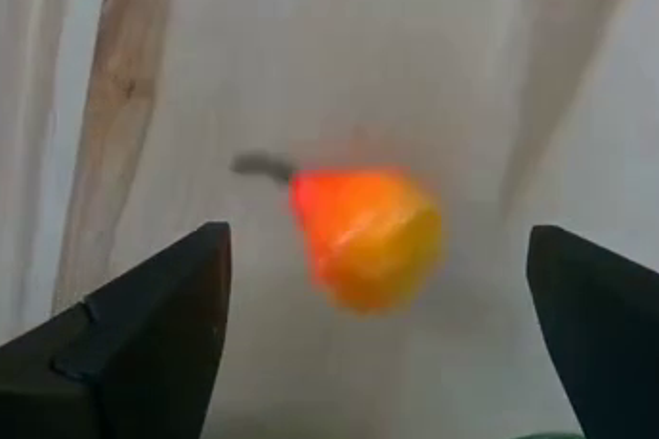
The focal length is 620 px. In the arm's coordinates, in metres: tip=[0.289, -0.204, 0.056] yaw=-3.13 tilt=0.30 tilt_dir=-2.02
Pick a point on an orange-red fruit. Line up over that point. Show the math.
Orange-red fruit: at (365, 233)
Going straight down, the gripper lands at: (362, 239)
Gap right in the image ≈ 0.001 m
Gap up in the image ≈ 0.001 m
Image right, in the arm's axes = (cos(yaw), sin(yaw)) = (cos(-3.13), sin(-3.13)) = (-1.000, -0.012)
Image up, in the arm's axes = (-sin(yaw), cos(yaw)) = (0.012, -1.000)
Move = gap right × image right + gap up × image up = 0.001 × (-1.000, -0.012) + 0.001 × (0.012, -1.000) = (-0.001, -0.001) m
Goal = tip + move = (0.289, -0.204) + (-0.001, -0.001) = (0.288, -0.205) m
Length of the move = √((-0.001)² + (-0.001)²) = 0.001 m
Already lined up (within 0.02 m)? 0.001 < 0.02, so yes
